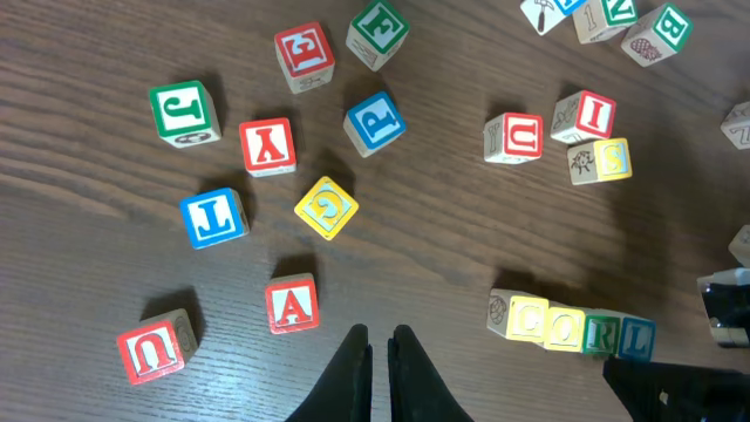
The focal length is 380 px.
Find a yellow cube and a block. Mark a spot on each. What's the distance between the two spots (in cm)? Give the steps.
Yellow cube: at (326, 209), depth ≈ 23.8 cm
Block: at (185, 118), depth ≈ 22.3 cm
Difference across the image ≈ 9.7 cm
Depth difference = 23.8 − 22.3 = 1.5 cm
Distance = √(difference across the image² + depth difference²) = √(9.7² + 1.5²) = 9.8 cm
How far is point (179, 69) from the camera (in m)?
0.252
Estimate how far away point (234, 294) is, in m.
0.255
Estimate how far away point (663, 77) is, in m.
0.328
